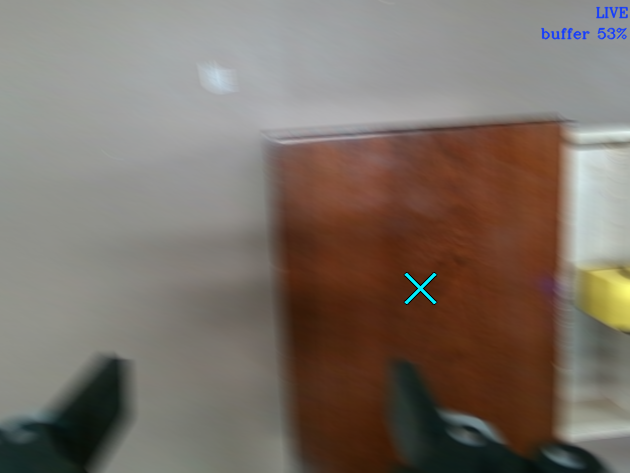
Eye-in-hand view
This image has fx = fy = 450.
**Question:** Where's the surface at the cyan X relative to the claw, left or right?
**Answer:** Right.

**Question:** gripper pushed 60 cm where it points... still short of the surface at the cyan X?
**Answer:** No.

